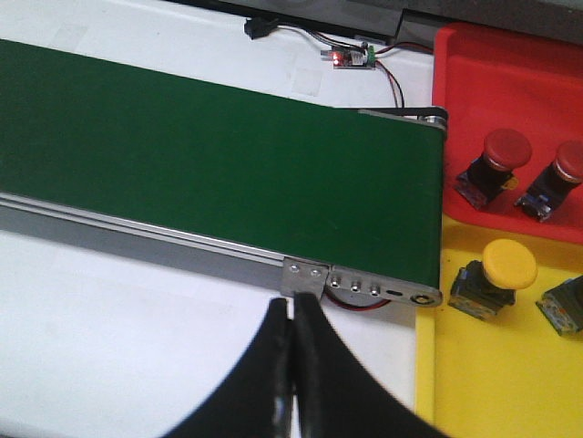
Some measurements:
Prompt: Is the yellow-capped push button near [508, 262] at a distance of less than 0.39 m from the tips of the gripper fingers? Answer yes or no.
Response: Yes.

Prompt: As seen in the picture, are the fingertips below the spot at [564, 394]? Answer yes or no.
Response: No.

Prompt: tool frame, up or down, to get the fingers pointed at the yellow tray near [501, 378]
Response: down

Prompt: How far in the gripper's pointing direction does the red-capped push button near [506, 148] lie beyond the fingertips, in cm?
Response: 26.6

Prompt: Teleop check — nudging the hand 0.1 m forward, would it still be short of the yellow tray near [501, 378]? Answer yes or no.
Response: Yes.

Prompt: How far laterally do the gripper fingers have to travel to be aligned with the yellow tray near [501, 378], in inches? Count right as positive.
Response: 6.3

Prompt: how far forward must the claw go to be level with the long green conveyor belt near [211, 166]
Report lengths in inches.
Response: 9.6

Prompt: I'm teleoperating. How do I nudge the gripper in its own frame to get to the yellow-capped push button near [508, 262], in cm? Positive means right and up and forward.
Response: 15.1, -7.6, 18.8

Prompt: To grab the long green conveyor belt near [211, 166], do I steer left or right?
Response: left

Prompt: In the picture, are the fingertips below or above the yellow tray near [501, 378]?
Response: Above.

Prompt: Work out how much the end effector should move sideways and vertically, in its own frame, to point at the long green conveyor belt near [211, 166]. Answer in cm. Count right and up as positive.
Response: -6.5, -2.2

